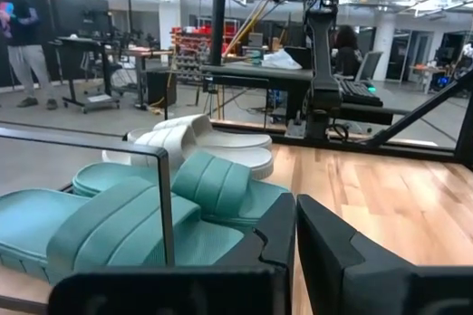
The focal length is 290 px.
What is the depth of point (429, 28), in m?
4.000
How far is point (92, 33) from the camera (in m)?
4.047
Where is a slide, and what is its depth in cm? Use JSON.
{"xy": [73, 245], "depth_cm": 23.5}
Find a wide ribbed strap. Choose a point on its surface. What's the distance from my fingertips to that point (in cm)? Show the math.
Where the fingertips would meet: pixel (296, 205), depth ≈ 11.0 cm
Wide ribbed strap: pixel (210, 182), depth ≈ 35.2 cm
Forward = object depth − fingertip depth = 35.2 − 11.0 = 24.2 cm
Right of the fingertips ≈ -8.0 cm
Down from the fingertips ≈ 1.5 cm
Straight-line distance = √(forward² + right² + down²) = √(24.2² + (-8.0)² + 1.5²) = 25.5 cm
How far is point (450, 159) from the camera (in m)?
0.789
